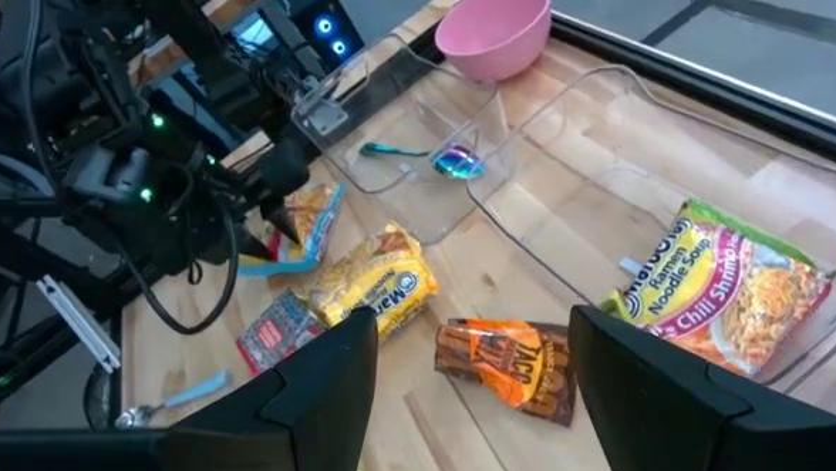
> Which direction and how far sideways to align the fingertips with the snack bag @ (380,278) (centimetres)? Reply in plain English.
For the snack bag @ (380,278): 6.8 centimeters to the left.
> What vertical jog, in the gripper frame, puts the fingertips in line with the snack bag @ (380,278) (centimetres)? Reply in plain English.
The up/down offset of the snack bag @ (380,278) from the tool axis, in the end effector's frame, is 12.1 centimeters down.
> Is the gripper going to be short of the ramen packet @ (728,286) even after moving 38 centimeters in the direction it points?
No.
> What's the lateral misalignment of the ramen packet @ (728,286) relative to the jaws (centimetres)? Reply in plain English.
Probably 18.1 centimeters to the right.
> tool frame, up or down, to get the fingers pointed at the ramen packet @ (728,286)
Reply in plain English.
In the gripper's frame, the vertical direction toward the ramen packet @ (728,286) is down.
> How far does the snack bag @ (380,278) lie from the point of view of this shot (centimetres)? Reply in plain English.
Depth: 44.6 centimeters.
